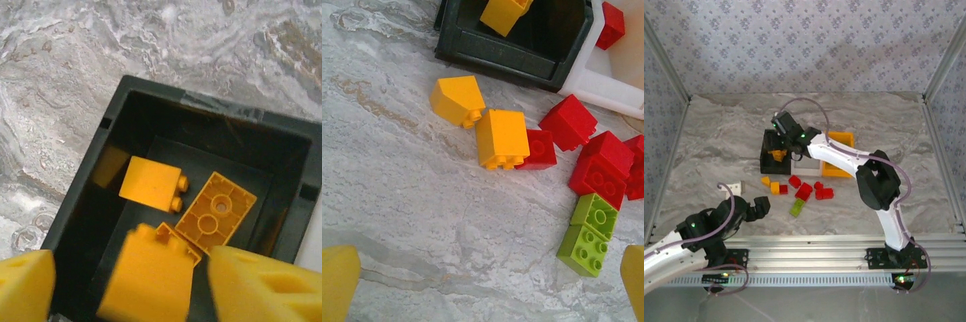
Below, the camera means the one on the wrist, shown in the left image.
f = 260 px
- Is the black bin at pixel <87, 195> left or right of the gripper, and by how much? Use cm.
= left: 2.6
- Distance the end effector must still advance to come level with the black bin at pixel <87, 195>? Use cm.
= 6.7
